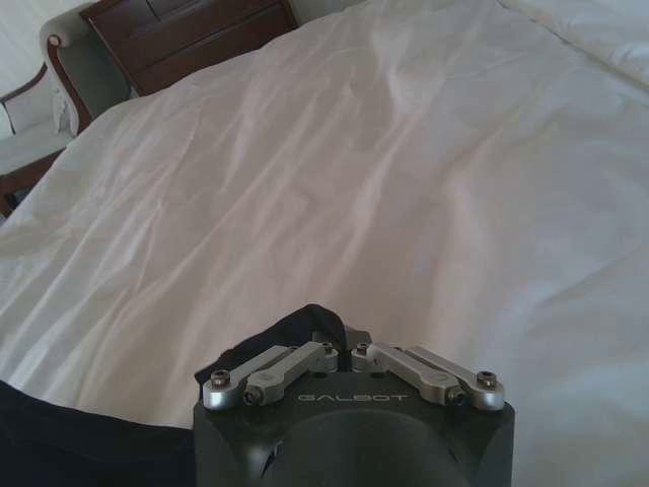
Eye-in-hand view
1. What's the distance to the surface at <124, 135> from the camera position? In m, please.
0.979 m.
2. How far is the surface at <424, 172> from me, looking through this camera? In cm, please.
Somewhere near 41.9 cm.
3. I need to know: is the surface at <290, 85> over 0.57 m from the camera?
Yep.
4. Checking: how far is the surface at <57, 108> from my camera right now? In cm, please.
The depth is 250.1 cm.
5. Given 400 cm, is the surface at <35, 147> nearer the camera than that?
Yep.
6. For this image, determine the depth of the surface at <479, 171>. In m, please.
About 0.389 m.
